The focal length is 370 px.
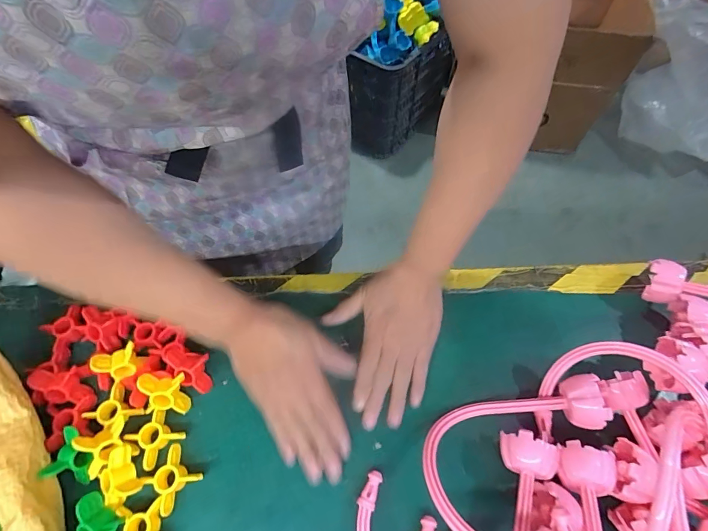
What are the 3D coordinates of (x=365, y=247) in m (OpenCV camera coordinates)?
(0.040, -0.061, 1.267)

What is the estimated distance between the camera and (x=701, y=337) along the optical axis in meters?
0.355

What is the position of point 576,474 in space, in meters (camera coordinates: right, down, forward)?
(0.195, 0.183, 0.326)

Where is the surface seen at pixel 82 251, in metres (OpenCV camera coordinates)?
(-0.199, -0.010, 0.271)

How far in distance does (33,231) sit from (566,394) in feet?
1.503

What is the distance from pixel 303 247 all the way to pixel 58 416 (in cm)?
42.6

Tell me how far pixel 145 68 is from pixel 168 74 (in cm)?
1.1

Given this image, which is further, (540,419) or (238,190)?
(238,190)

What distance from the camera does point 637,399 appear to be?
345mm

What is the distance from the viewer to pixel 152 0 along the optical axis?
0.522ft

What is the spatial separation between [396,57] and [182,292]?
110.2 centimetres

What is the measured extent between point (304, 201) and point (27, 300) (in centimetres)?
36.7

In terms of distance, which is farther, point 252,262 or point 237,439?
point 252,262

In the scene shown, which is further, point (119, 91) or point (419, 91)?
point (419, 91)

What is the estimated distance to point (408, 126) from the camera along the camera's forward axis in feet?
4.665

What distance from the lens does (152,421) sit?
1.190 feet

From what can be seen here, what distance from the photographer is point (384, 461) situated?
361 millimetres

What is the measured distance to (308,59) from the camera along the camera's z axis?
236mm

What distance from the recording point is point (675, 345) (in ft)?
1.133

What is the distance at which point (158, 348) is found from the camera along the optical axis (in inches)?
15.67

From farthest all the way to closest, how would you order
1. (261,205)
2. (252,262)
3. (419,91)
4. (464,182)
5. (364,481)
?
(419,91) → (252,262) → (261,205) → (364,481) → (464,182)

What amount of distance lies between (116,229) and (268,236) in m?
0.310

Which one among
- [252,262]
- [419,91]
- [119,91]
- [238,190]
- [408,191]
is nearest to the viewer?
[119,91]
